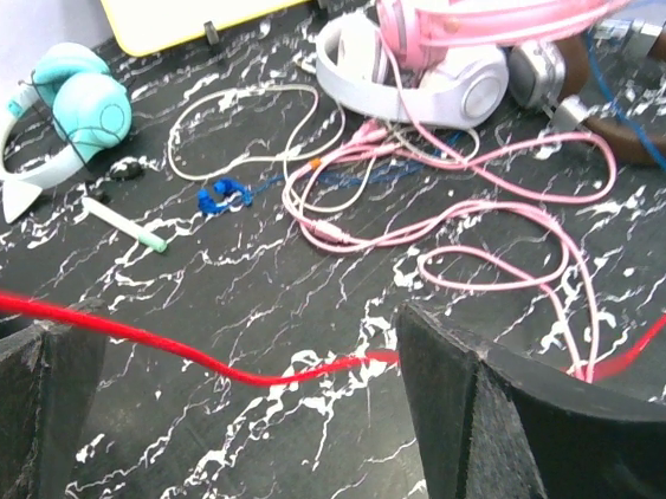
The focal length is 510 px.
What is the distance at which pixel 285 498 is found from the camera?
35.9 cm

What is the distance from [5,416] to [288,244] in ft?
1.296

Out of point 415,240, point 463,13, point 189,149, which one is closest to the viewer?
point 463,13

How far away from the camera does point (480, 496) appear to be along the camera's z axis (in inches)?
3.74

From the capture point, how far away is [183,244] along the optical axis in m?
0.491

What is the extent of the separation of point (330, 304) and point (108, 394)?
0.202 m

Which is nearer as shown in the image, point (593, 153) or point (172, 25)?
point (593, 153)

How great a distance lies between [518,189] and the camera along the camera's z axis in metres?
0.476

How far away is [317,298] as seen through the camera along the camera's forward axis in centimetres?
44.5

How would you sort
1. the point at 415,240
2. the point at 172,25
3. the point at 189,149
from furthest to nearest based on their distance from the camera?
the point at 172,25 > the point at 189,149 > the point at 415,240

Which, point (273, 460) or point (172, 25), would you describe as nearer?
point (273, 460)

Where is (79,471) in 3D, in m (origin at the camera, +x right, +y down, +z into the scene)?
(-0.197, 0.173, 0.379)

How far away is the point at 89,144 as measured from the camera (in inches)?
20.98

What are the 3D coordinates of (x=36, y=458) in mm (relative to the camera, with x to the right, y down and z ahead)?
(-60, 42, 97)

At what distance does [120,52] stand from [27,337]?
0.697 meters

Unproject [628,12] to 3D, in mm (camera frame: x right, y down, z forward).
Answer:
(321, -260, 595)

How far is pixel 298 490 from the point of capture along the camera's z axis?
36.1 cm

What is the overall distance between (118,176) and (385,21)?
0.322 metres

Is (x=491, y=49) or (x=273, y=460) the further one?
(x=491, y=49)

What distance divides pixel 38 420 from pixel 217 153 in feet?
1.586

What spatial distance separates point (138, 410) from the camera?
0.402 metres

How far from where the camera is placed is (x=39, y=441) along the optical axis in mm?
99

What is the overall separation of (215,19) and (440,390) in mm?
649
